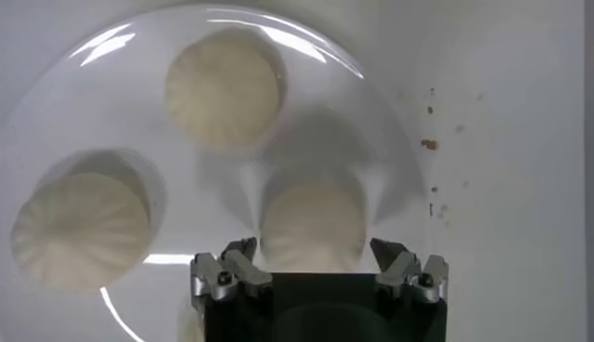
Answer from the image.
Give the depth of the surface at (286,220) relative to the camera.
a: 24.1 cm
b: 41.1 cm
a

What's the depth to the surface at (59,103)?
a: 43.6 cm
b: 21.1 cm
b

From where this photo was taken, how far away is the surface at (187,213)?
a: 62.9 cm
b: 102.9 cm
c: 38.5 cm
d: 23.5 cm
d

Distance of the surface at (33,109) from the lens?
a: 41.8 cm
b: 20.8 cm
c: 84.3 cm
b

What's the depth of the surface at (76,114) in this frame?
a: 12.6 cm
b: 21.6 cm
b

